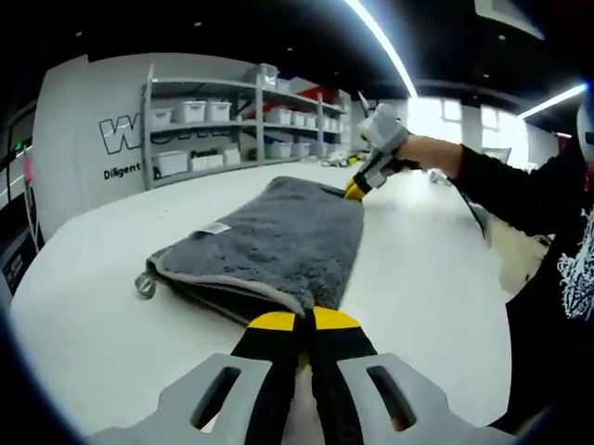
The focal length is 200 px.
what depth is the spot at (265, 172) at
(Unit: millimetres)
=> approx. 961mm
how far is it the spot at (340, 145) to the spot at (265, 172)
(Unit: millimetres)
=> approx. 3981mm
Estimate depth: the spot at (411, 155). (Unit: millimetres)
=> approx. 292mm
Next: the spot at (340, 145) or the spot at (459, 300), which is closer to the camera?
=> the spot at (459, 300)
Guess how far the spot at (191, 99) is from the lens. (Unit: millimetres)
=> approx. 2024mm
please estimate depth for the spot at (180, 356)
(Unit: millimetres)
=> approx. 88mm
